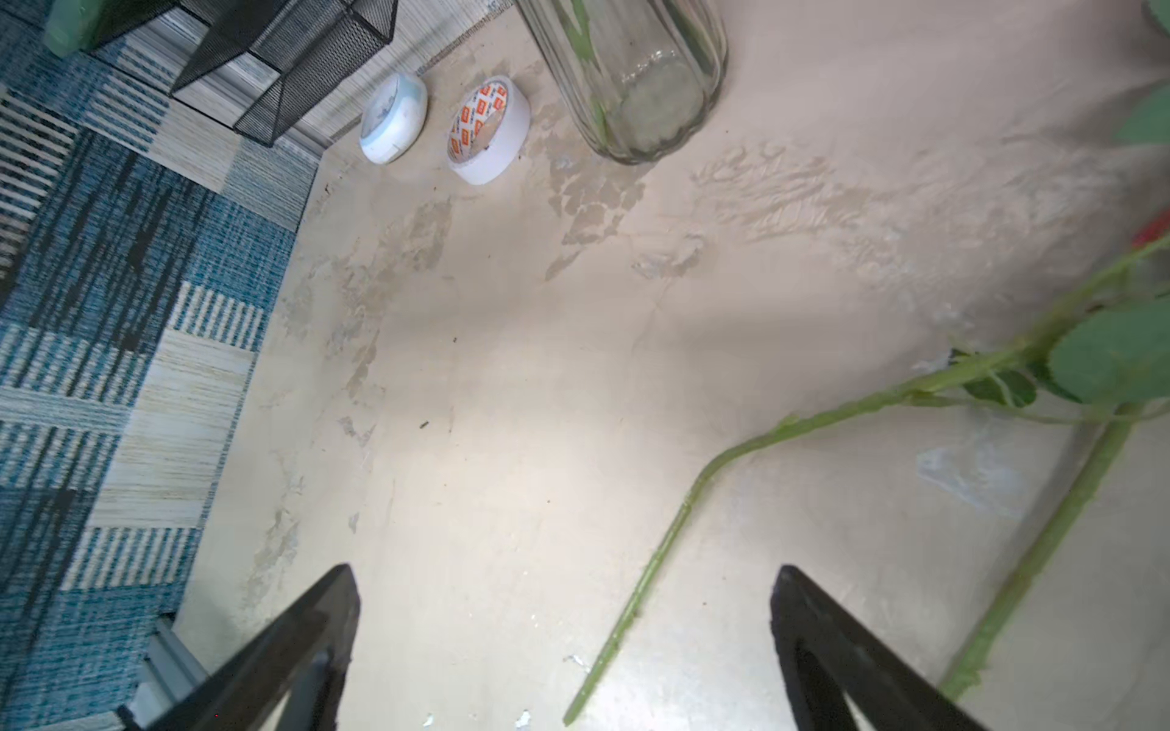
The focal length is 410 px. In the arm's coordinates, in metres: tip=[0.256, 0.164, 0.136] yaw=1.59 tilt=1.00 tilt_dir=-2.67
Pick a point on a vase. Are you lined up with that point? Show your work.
Vase: pixel (664, 44)
Where the gripper would land if it went straight down: (731, 573)
Offset right in the picture ≈ 0.012 m (measured in the arm's xy plane; from this camera angle, the point appears left of the landing spot)
Offset up in the picture ≈ 0.268 m
Picture right, in the arm's axes = (cos(yaw), sin(yaw)) = (cos(1.59), sin(1.59)) = (-0.019, 1.000)
Picture up, in the arm's axes = (-sin(yaw), cos(yaw)) = (-1.000, -0.019)
Move = offset right × picture right + offset up × picture up = 0.012 × (-0.019, 1.000) + 0.268 × (-1.000, -0.019) = (-0.268, 0.007) m
Target = tip + move = (0.256, 0.164) + (-0.268, 0.007) = (-0.012, 0.171) m
Distance to move = √((-0.268)² + 0.007²) = 0.268 m
Lined up (within 0.02 m)? 0.268 ≥ 0.02, so no
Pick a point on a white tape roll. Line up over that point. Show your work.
White tape roll: pixel (489, 128)
Where the gripper would land if it went straight down: (731, 573)
Offset right in the picture ≈ -0.170 m
Offset up in the picture ≈ 0.353 m
Picture right, in the arm's axes = (cos(yaw), sin(yaw)) = (cos(1.59), sin(1.59)) = (-0.019, 1.000)
Picture up, in the arm's axes = (-sin(yaw), cos(yaw)) = (-1.000, -0.019)
Move = offset right × picture right + offset up × picture up = -0.170 × (-0.019, 1.000) + 0.353 × (-1.000, -0.019) = (-0.350, -0.177) m
Target = tip + move = (0.256, 0.164) + (-0.350, -0.177) = (-0.094, -0.013) m
Distance to move = √((-0.350)² + (-0.177)²) = 0.392 m
Lined up to begin with (within 0.02 m)? 0.392 ≥ 0.02, so no
